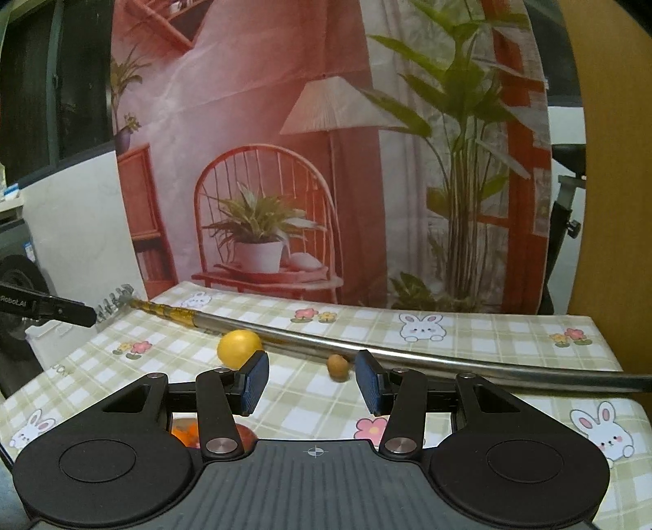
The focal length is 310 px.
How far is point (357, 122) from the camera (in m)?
0.575
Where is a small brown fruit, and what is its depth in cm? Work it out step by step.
Pixel: (338, 367)
Endpoints: (337, 354), (337, 380)
Size in pixels = 380 - 354 = 26 px
True size ≈ 3.2 cm
Distance = focal length · true size / size in pixels = 310 · 3.2 / 26 = 38.2 cm
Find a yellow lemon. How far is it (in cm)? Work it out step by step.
Pixel: (238, 345)
Endpoints: (220, 361), (254, 332)
Size in pixels = √((254 - 220)² + (361 - 332)²) = 45 px
True size ≈ 6.0 cm
Distance = focal length · true size / size in pixels = 310 · 6.0 / 45 = 41.3 cm
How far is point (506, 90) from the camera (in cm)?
43.4
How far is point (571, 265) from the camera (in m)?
0.743
